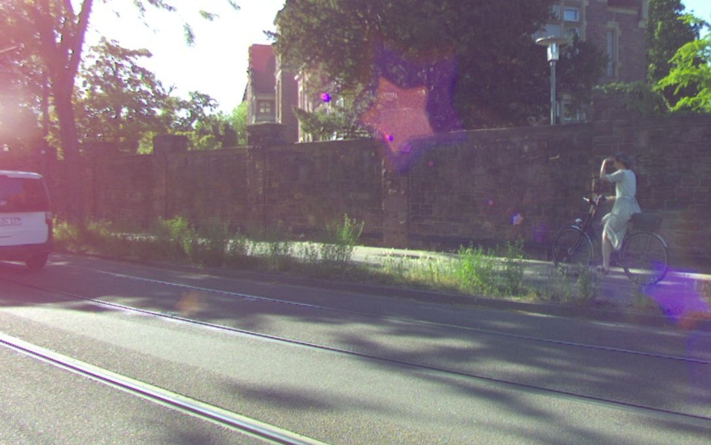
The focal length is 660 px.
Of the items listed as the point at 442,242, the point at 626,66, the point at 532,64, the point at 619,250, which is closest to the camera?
the point at 619,250

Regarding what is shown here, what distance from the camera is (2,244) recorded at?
449 inches

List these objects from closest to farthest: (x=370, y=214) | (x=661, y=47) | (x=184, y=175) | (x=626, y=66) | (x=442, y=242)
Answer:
(x=442, y=242)
(x=370, y=214)
(x=184, y=175)
(x=626, y=66)
(x=661, y=47)

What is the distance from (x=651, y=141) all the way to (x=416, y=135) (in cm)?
485

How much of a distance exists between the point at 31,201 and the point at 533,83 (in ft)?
42.3

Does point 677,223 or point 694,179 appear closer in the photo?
point 677,223

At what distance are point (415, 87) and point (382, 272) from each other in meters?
11.5

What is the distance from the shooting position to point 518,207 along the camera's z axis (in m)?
11.4

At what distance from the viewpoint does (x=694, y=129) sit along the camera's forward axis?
9040 mm

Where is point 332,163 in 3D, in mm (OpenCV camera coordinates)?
(-501, -1300, 14891)

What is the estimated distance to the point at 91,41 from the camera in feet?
53.4

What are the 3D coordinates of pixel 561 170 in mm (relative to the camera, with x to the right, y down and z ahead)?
(3455, -835, 10665)

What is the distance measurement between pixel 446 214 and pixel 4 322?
727 centimetres

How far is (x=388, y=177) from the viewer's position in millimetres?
13519

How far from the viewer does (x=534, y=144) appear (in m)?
11.1

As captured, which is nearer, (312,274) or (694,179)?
(694,179)

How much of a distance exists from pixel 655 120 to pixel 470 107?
31.4ft

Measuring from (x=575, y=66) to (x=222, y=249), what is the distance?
39.3 ft

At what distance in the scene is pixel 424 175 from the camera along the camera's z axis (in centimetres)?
1296

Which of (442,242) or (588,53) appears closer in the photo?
(442,242)

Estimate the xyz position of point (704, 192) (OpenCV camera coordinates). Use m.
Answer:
(5.07, -0.40, 8.98)

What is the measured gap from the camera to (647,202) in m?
8.13

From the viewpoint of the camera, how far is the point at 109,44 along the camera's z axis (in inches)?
1875
